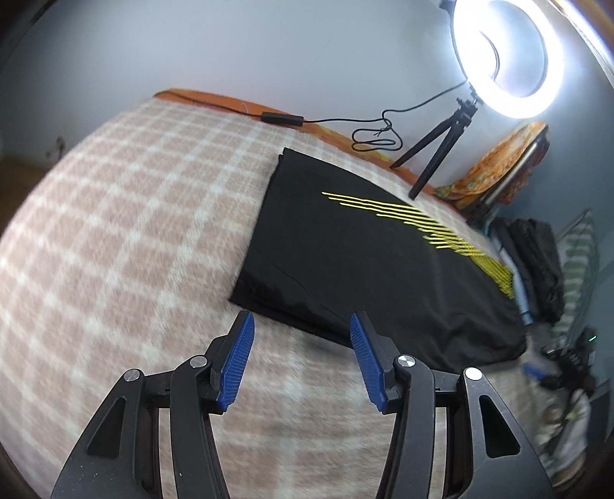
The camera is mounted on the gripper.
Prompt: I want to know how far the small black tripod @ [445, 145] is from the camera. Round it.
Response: roughly 0.30 meters

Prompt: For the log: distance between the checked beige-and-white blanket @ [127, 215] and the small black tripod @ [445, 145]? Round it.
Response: roughly 0.43 meters

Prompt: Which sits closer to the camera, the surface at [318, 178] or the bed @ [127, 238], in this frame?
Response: the bed @ [127, 238]

